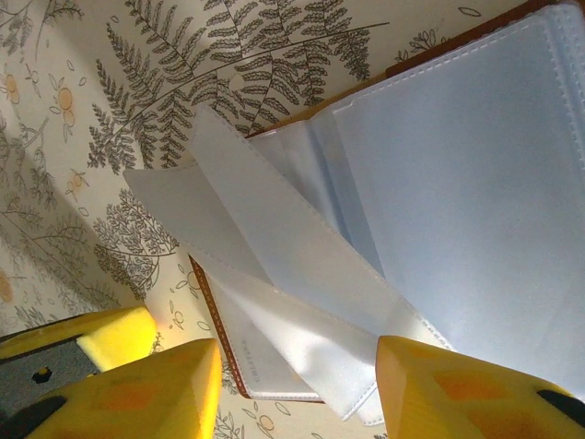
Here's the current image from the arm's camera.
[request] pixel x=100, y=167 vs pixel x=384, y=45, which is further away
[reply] Pixel x=100, y=167
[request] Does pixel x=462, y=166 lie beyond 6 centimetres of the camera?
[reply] Yep
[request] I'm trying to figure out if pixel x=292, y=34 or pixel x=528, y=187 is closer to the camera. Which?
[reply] Pixel x=528, y=187
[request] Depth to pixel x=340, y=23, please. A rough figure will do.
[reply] 11 centimetres
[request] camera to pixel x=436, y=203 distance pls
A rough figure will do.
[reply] 11 centimetres
